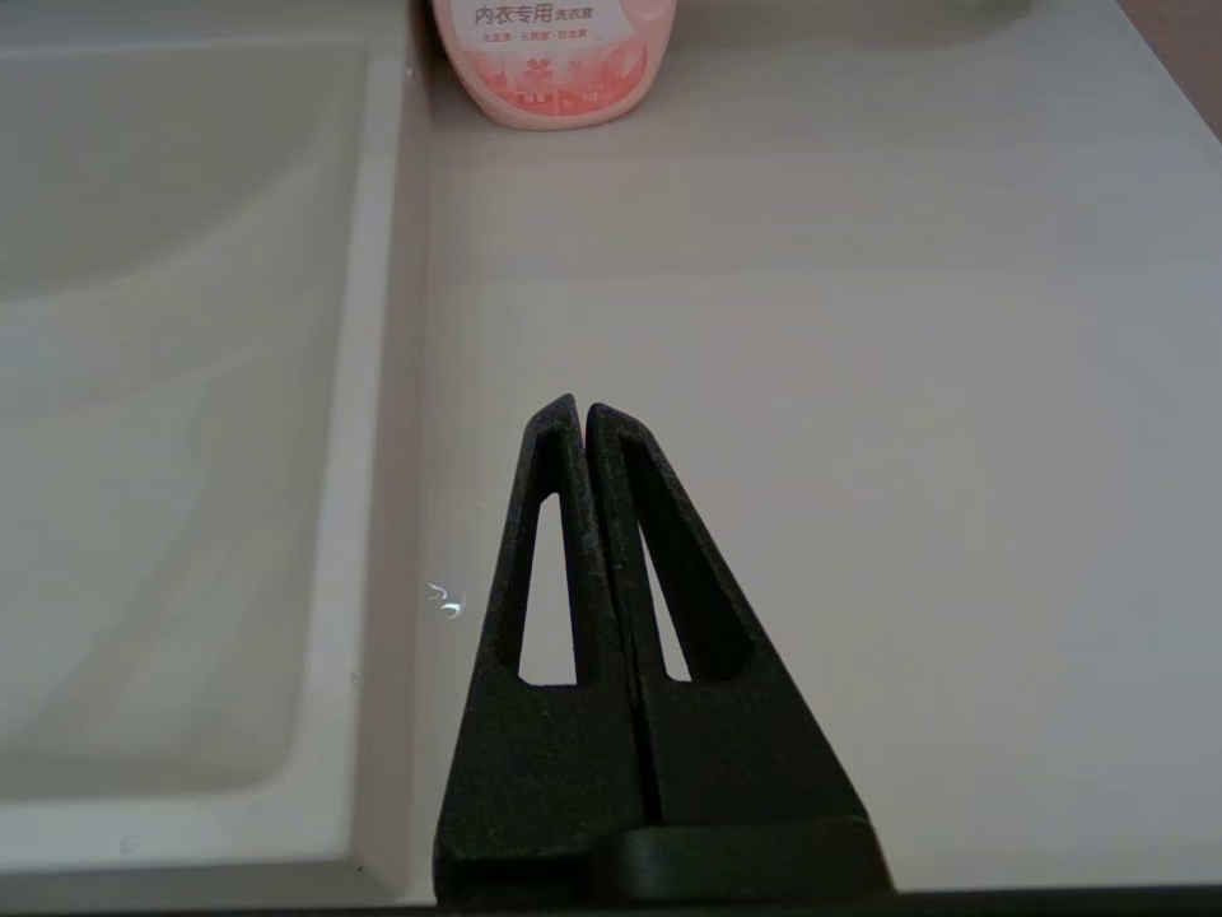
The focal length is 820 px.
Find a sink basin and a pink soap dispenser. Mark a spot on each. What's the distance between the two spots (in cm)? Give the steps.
Sink basin: at (31, 383), depth ≈ 39.7 cm
Pink soap dispenser: at (545, 57), depth ≈ 36.5 cm
Gap across the image ≈ 28.9 cm
Depth gap = 39.7 - 36.5 = 3.2 cm
Straight-line distance = √(gap across the image² + depth gap²) = √(28.9² + 3.2²) = 29.1 cm
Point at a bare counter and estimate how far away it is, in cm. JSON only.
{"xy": [922, 445], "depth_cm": 30.2}
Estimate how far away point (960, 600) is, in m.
0.272
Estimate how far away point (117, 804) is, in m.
0.185
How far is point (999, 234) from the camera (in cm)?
35.2
